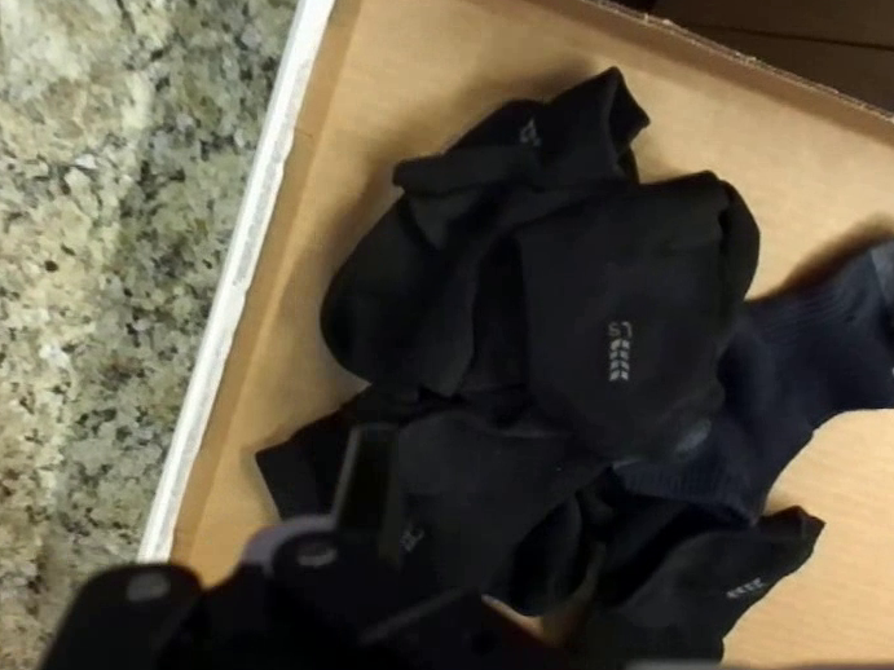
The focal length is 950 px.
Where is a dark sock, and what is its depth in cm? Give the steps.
Location: (639, 260)
Endpoints: (631, 189), (657, 456)
Size in pixels = √((657 - 631)² + (456 - 189)²) = 268 px
Actual size ≈ 11.2 cm
Distance = focal length · actual size / size in pixels = 950 · 11.2 / 268 = 39.7 cm
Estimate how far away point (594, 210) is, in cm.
37.0
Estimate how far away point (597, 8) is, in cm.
36.0
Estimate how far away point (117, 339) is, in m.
0.413
